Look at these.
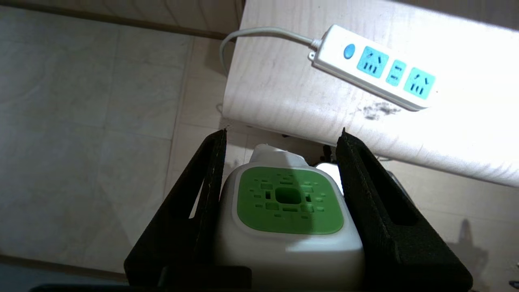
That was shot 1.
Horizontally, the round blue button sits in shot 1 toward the right.
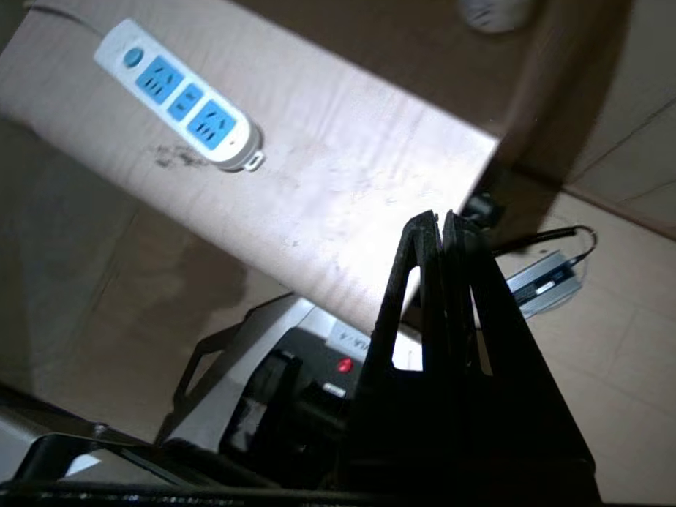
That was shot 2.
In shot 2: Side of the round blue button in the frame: left.
